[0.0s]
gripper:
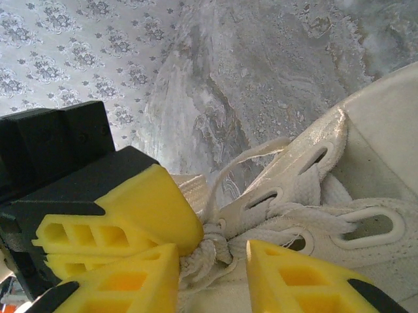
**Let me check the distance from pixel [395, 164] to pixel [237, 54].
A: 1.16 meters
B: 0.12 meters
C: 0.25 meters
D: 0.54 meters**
C

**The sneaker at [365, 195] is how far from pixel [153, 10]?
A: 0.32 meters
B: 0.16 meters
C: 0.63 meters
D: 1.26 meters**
C

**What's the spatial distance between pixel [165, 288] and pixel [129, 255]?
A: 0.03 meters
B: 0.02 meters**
A

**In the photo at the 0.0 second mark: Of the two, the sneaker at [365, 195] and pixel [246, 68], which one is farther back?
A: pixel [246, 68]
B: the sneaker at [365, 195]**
A

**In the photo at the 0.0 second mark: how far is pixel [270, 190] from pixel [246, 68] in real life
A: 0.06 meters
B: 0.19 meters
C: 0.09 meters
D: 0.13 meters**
B

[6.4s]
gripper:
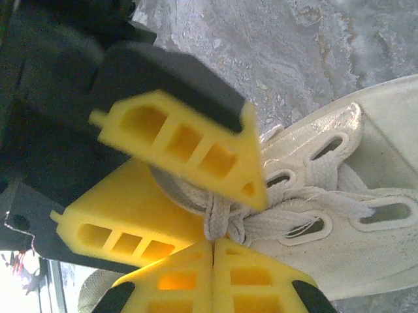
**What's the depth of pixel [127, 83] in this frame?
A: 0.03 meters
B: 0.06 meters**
B

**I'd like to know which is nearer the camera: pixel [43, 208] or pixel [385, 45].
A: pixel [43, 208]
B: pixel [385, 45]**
A

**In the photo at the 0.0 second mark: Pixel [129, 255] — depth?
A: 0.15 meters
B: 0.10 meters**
B

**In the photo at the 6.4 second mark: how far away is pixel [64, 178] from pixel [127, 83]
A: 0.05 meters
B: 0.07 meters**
A

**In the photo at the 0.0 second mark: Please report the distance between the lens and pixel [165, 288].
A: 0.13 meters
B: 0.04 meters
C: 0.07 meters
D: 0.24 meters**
C

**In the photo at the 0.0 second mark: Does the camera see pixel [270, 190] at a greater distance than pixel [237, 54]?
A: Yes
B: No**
B

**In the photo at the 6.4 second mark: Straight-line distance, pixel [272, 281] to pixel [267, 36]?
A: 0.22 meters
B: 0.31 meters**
A

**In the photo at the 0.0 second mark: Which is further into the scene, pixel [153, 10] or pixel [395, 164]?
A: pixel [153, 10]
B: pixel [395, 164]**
A

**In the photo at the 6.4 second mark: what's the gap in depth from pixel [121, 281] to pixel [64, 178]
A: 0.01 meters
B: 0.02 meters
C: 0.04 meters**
B

